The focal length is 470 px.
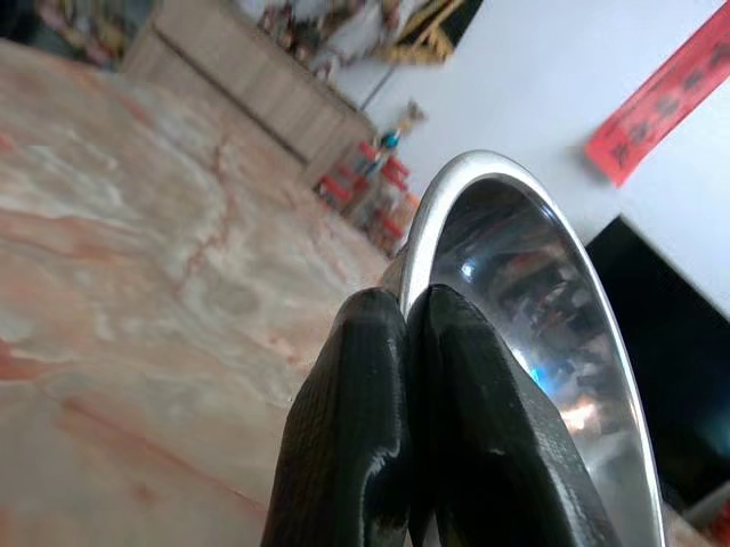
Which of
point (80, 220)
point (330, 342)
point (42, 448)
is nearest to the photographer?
point (330, 342)

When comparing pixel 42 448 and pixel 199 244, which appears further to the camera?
pixel 199 244

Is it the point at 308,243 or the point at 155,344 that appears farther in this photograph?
the point at 308,243

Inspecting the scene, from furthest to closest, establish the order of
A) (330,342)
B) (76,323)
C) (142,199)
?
(142,199) → (76,323) → (330,342)

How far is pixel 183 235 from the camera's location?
410 mm

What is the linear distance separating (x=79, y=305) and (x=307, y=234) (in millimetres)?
449

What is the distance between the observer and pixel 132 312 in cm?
28.9

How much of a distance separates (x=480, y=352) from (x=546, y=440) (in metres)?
0.015

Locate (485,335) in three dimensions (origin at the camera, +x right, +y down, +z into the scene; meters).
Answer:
(0.018, 0.010, 0.074)

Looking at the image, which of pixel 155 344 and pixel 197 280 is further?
pixel 197 280

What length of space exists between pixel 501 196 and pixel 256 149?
2.484 feet

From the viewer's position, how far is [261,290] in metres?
0.443

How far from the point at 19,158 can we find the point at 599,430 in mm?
398

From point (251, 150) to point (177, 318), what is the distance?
56.7 centimetres

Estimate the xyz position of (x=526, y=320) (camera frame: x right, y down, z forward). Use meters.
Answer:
(0.068, 0.020, 0.201)

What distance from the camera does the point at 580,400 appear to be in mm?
204

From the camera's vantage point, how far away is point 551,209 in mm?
176

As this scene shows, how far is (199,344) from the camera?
1.026 ft

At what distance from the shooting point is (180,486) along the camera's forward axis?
0.221 meters

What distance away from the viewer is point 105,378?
0.235 meters

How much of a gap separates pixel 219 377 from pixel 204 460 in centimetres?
6.8

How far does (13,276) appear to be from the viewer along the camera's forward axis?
242 mm

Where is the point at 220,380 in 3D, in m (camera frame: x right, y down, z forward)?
(-0.098, 0.069, 0.300)
